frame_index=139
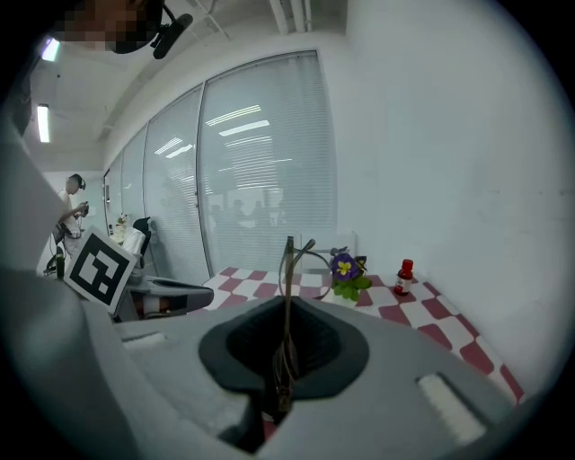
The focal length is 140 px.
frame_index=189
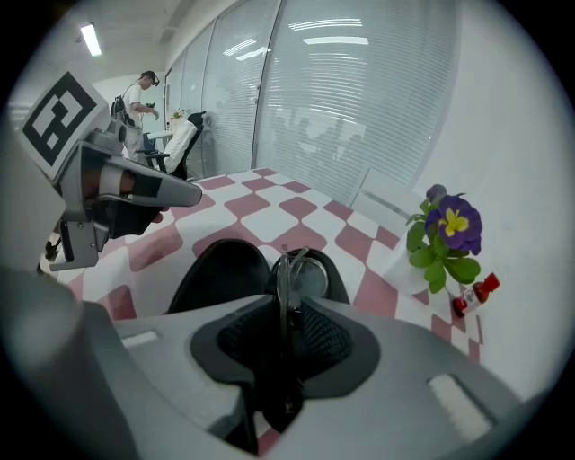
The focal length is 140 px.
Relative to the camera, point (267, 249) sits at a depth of 7.4 inches.
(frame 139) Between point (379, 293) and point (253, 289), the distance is 15.3 inches.
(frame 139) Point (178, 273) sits 50.9 inches from the camera.
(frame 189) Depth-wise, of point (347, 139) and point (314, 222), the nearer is point (314, 222).
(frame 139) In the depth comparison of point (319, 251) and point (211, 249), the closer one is point (319, 251).
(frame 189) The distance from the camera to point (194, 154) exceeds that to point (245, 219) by 60.0 inches.
